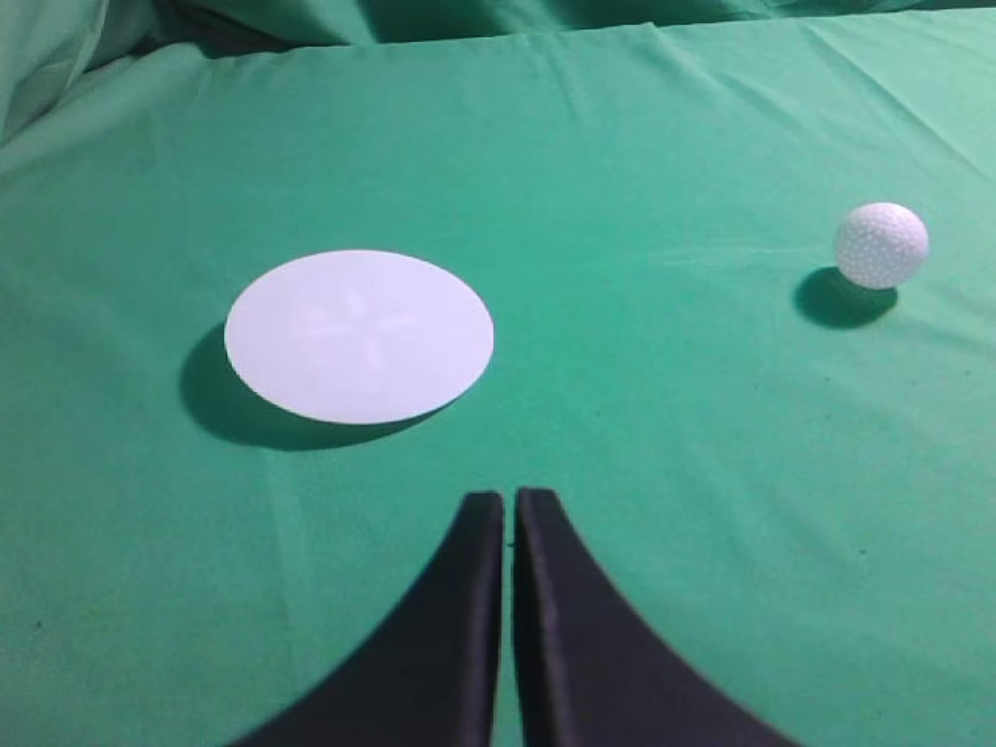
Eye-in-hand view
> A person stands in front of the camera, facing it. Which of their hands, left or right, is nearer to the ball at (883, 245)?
left
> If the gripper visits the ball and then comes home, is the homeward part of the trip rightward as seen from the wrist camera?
no
